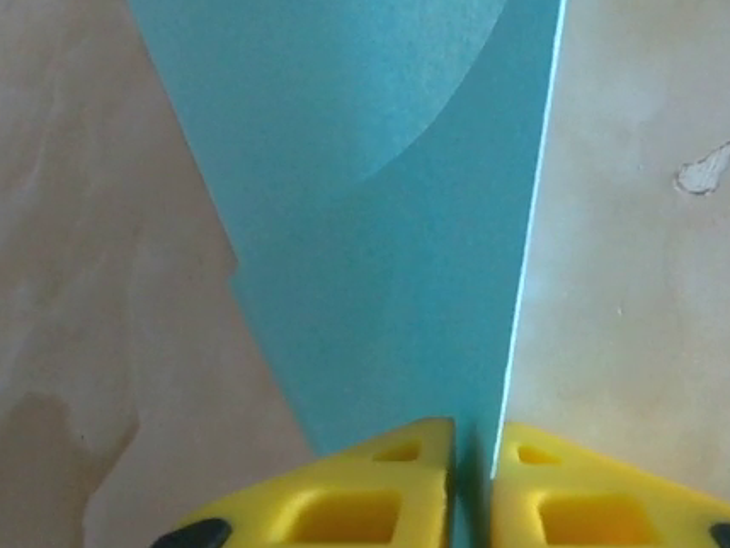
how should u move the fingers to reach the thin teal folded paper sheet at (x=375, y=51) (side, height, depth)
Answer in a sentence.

I'd say 1.7 cm to the left, 4.6 cm up and 4.6 cm forward.

